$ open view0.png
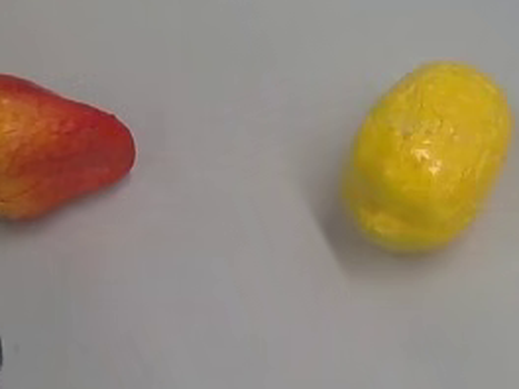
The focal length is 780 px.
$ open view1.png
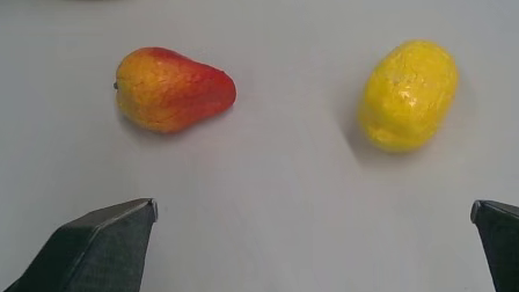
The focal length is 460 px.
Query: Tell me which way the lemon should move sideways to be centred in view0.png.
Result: left
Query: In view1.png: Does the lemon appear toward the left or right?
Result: right
